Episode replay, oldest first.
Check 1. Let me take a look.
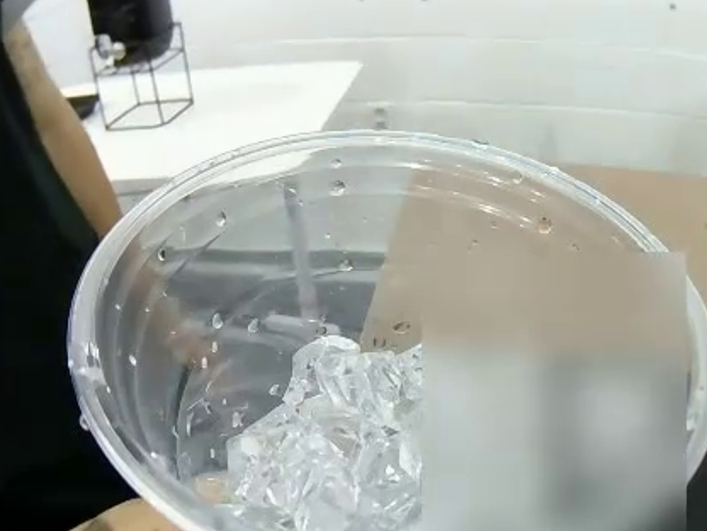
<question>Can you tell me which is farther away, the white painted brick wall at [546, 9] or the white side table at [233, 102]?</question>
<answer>the white painted brick wall</answer>
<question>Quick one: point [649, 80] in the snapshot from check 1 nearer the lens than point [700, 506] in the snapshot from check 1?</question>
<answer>no</answer>
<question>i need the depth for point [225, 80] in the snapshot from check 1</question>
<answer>4 feet</answer>
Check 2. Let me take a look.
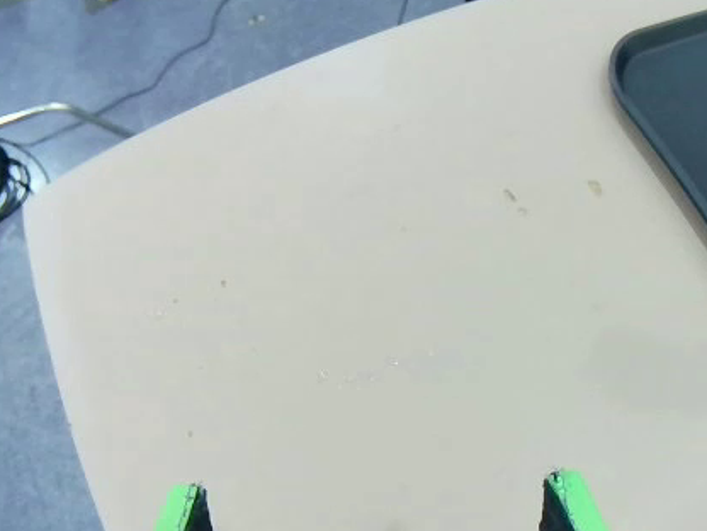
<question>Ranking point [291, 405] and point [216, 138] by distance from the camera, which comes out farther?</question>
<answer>point [216, 138]</answer>
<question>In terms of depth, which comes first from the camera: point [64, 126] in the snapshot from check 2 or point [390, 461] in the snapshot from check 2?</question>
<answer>point [390, 461] in the snapshot from check 2</answer>
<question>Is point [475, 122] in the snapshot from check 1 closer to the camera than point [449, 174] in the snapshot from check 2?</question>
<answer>no</answer>
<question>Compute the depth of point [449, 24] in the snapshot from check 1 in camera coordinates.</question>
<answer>5 feet</answer>
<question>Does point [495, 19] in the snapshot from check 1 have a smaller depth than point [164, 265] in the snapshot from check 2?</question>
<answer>no</answer>
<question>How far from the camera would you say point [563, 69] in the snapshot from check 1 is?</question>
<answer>5 feet</answer>
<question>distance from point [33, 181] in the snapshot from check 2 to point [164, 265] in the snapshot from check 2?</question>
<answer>4 feet</answer>
